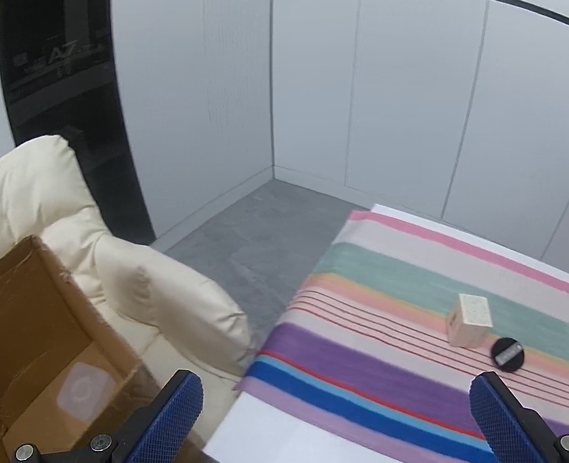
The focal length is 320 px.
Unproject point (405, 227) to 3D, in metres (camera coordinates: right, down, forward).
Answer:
(0.225, -0.012, 0.571)

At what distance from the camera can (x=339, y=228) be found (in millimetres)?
1348

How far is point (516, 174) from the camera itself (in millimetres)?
938

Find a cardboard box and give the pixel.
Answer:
(19,347)

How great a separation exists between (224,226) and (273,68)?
2.540 ft

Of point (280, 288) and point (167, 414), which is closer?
point (167, 414)

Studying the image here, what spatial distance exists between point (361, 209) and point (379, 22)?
2.804 feet

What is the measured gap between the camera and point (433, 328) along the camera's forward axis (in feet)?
1.257

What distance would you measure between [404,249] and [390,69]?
876 millimetres

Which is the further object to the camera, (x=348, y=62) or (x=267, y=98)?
(x=267, y=98)

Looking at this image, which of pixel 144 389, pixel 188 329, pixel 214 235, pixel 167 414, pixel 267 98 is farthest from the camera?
pixel 267 98

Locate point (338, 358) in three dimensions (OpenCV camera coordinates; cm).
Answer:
(6.4, 15.3, 36.1)

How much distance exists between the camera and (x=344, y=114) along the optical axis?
4.248ft

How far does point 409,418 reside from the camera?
28.7cm

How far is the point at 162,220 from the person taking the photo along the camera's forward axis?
48.67 inches

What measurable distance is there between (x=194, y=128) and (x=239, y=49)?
1.292ft

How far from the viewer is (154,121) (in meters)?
1.043

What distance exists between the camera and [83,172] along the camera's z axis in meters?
0.881
